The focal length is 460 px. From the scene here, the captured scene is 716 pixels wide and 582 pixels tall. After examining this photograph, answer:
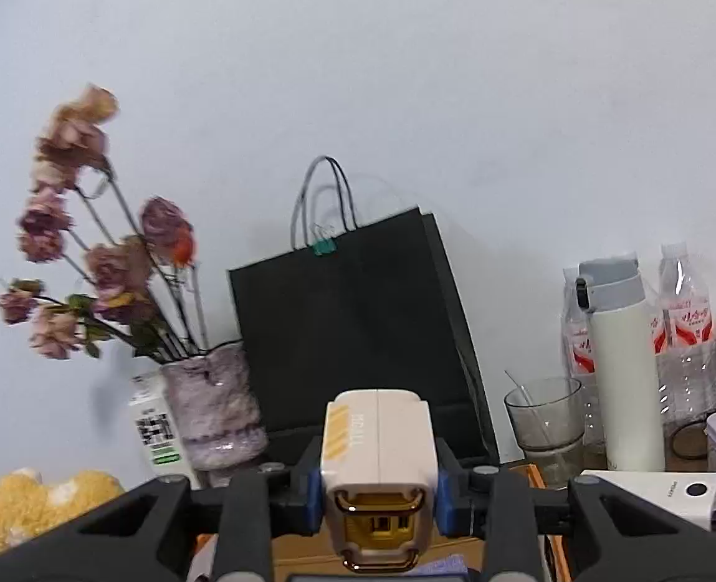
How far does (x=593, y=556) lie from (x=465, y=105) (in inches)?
22.18

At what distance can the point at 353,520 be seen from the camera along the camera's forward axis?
10.5cm

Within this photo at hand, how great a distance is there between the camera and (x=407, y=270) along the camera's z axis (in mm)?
462

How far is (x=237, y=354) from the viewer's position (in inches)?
22.67

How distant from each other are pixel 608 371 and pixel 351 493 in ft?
1.206

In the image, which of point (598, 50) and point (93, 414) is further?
point (93, 414)

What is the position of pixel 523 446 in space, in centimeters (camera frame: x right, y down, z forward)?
(17.7, 16.4, 45.3)

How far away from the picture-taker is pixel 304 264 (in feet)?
1.706

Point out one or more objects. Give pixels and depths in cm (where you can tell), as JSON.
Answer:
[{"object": "glass", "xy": [550, 419]}, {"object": "cream thermos", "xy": [625, 376], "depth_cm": 37.3}, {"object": "gold clasp", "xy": [379, 510], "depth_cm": 10.3}, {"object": "black paper bag", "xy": [354, 326], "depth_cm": 49.8}]

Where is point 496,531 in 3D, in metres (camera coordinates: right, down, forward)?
(0.023, 0.039, 0.066)

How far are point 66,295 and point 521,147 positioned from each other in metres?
0.821

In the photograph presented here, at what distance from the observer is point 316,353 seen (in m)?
0.513

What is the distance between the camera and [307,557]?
430mm

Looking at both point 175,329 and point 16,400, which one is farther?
point 16,400

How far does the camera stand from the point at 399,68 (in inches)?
22.00

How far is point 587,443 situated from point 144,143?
77.7 centimetres

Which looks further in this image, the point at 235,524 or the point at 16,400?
the point at 16,400

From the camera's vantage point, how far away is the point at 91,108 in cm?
37.0
